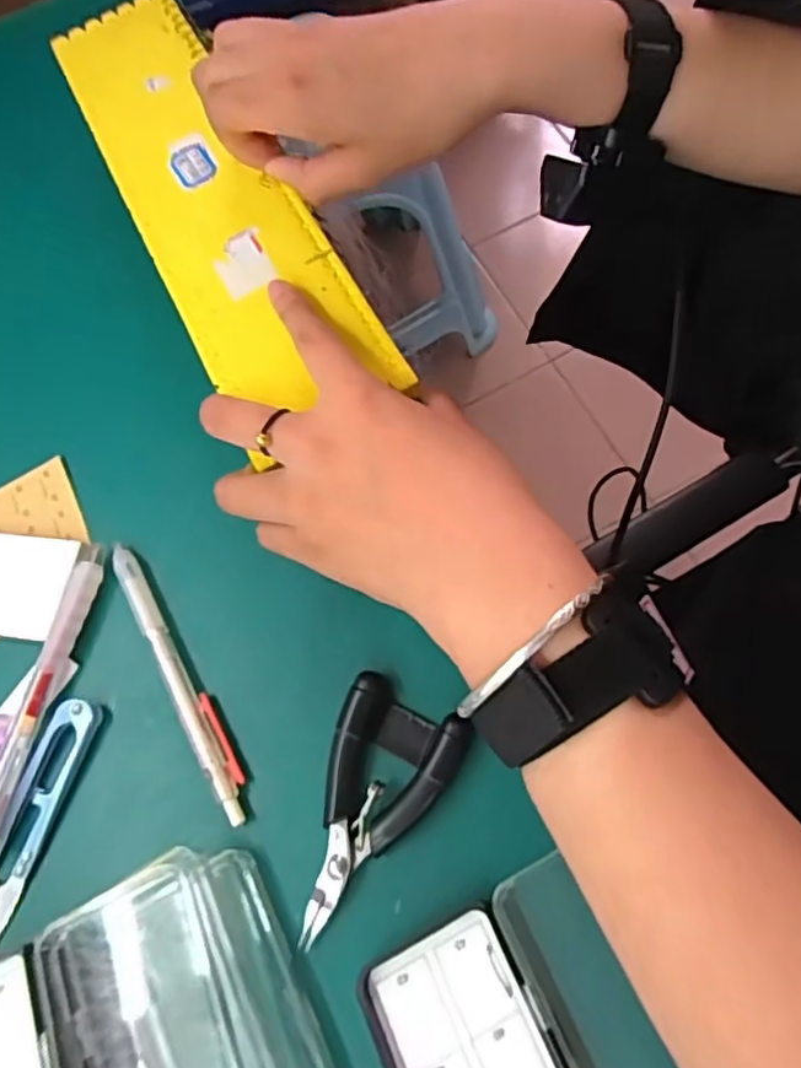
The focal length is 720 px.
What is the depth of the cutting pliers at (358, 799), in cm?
28.7
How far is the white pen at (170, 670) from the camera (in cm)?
32.0
